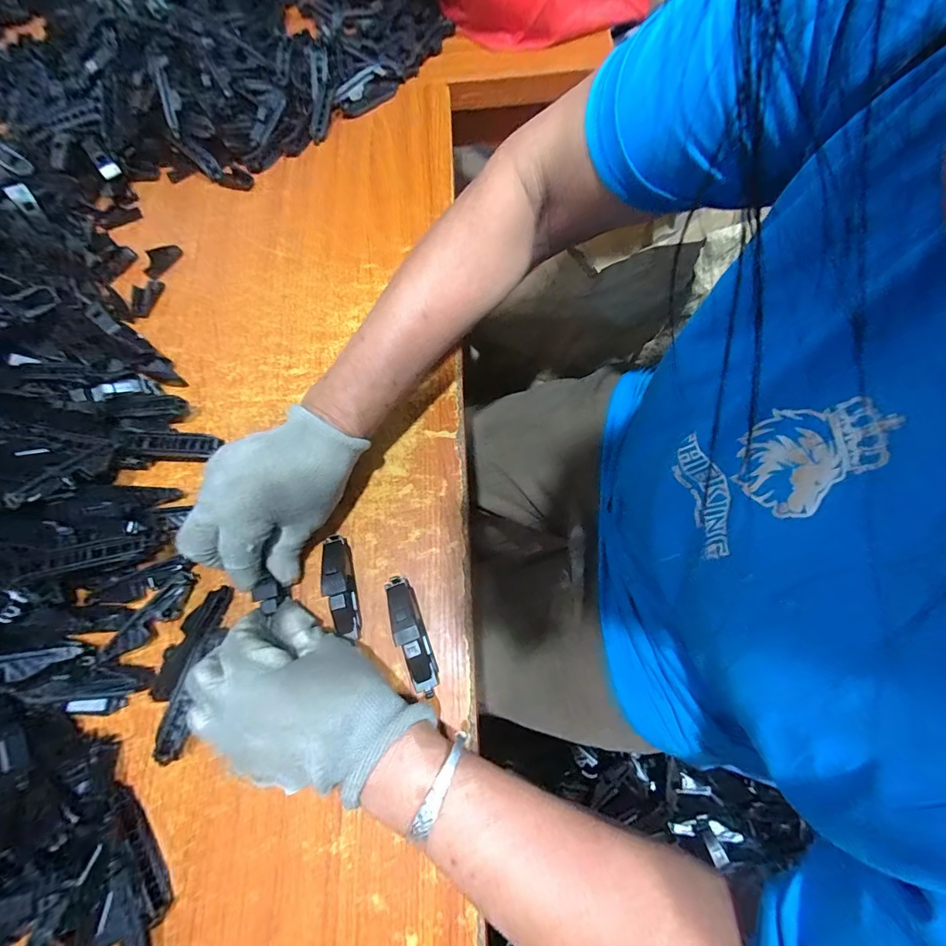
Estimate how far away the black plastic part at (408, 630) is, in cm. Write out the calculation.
Edge pixels: (392, 577), (430, 699)
Real size ~ 8.9 cm
Size in pixels = sqrt((430 - 392)**2 + (699 - 577)**2) = 128 px
Focal length ~ 430 px
Depth = focal length * real size / size in pixels = 430 * 8.9 / 128 = 29.9 cm
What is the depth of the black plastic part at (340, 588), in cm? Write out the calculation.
Edge pixels: (333, 535), (348, 640)
Real size ~ 7.7 cm
Size in pixels = sqrt((348 - 333)**2 + (640 - 535)**2) = 106 px
Depth = focal length * real size / size in pixels = 430 * 7.7 / 106 = 31.2 cm
